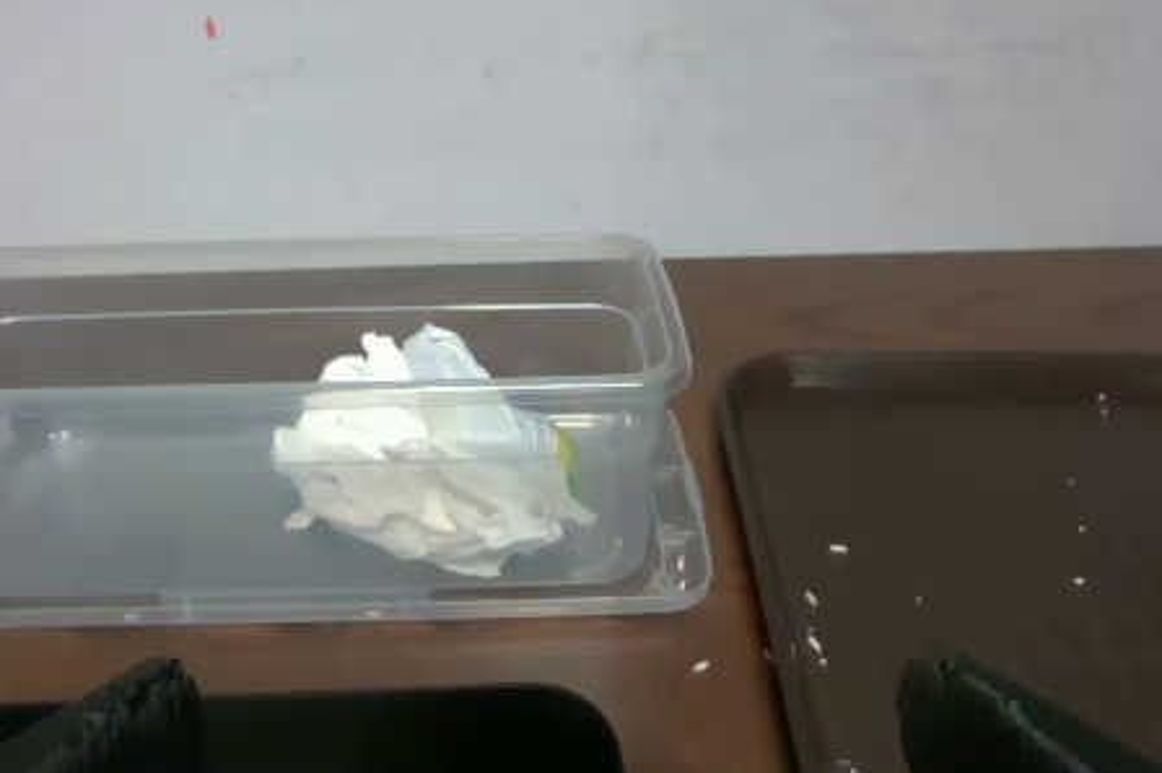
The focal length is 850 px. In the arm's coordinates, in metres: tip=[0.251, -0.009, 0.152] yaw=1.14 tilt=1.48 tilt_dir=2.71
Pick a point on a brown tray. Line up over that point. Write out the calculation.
Brown tray: pixel (1090, 507)
Where the gripper would land: below the image
Error right in the image ≈ 0.240 m
Error up in the image ≈ 0.225 m
Image right, in the arm's axes = (cos(yaw), sin(yaw)) = (cos(1.14), sin(1.14)) = (0.418, 0.909)
Image up, in the arm's axes = (-sin(yaw), cos(yaw)) = (-0.909, 0.418)
Move = error right · image right + error up · image up = 0.240 · (0.418, 0.909) + 0.225 · (-0.909, 0.418) = (-0.104, 0.312) m
Goal = tip + move = (0.251, -0.009) + (-0.104, 0.312) = (0.147, 0.303) m
Distance to move = √((-0.104)² + 0.312²) = 0.329 m
Lined up already (within 0.02 m)? 0.329 ≥ 0.02, so no
